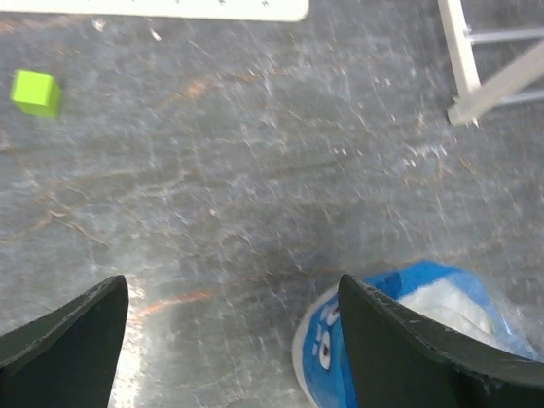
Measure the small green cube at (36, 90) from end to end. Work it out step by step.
Actual span ~ 3.1 cm
Opposite edges: (32, 114), (40, 73)
Apparent span = sqrt((40 - 32)**2 + (114 - 73)**2) = 42 px
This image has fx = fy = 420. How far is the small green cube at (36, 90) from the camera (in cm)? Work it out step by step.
Distance = focal length * actual span / apparent span = 420 * 3.1 / 42 = 31.0 cm
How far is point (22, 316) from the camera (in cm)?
31.0
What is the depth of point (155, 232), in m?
0.33
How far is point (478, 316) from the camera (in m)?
0.22
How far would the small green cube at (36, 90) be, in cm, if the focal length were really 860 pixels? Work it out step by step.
Distance = focal length * actual span / apparent span = 860 * 3.1 / 42 = 63.5 cm
